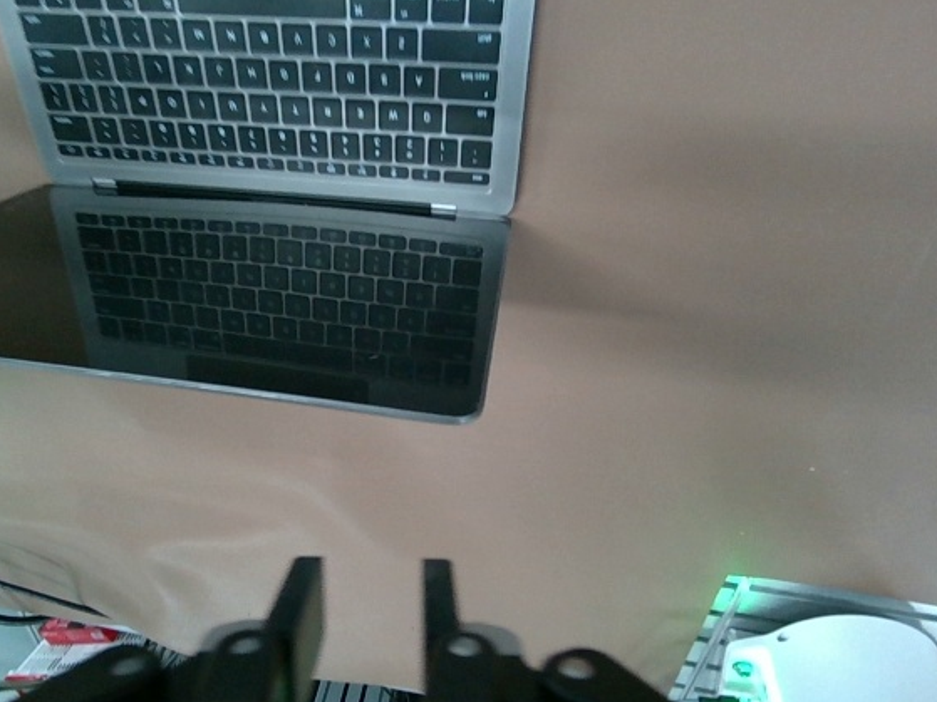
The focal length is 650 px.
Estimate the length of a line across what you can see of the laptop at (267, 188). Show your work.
Actual size ≈ 30.1 cm
Edges: (47, 188), (515, 188)
Size in the image = 515 - 47 = 468 px
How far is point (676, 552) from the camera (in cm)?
52.1
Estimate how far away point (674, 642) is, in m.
0.586
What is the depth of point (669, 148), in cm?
35.1
